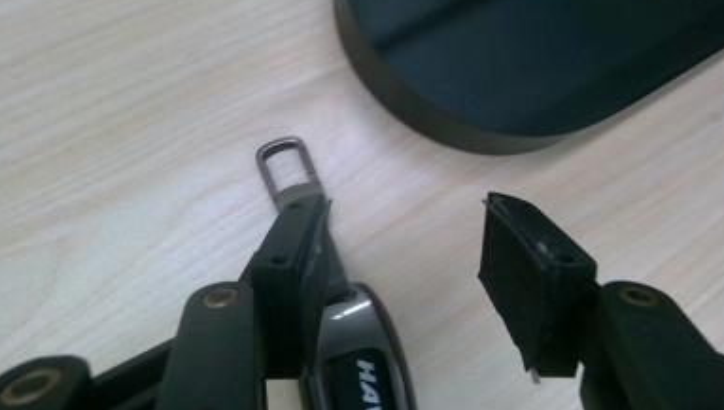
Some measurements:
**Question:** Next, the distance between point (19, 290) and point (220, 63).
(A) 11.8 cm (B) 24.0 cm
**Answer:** A

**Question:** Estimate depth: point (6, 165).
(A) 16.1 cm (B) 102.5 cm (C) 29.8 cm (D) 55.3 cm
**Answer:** A

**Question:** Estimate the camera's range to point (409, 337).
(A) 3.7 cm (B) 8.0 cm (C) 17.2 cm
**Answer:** C

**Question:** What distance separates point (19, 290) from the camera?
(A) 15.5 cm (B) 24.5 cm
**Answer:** A

